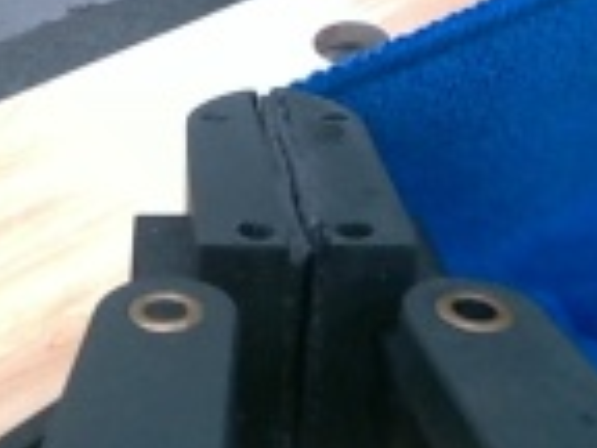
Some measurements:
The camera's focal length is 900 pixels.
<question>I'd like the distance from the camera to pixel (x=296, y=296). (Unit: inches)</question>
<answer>about 3.3 in</answer>
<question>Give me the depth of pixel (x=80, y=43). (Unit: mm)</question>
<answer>about 1579 mm</answer>
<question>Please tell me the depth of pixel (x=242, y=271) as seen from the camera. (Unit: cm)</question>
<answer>about 8.2 cm</answer>
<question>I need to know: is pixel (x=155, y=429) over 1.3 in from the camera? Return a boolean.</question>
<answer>true</answer>
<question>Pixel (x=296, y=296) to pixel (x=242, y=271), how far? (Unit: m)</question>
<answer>about 0.005 m</answer>
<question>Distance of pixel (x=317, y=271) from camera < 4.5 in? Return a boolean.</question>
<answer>true</answer>
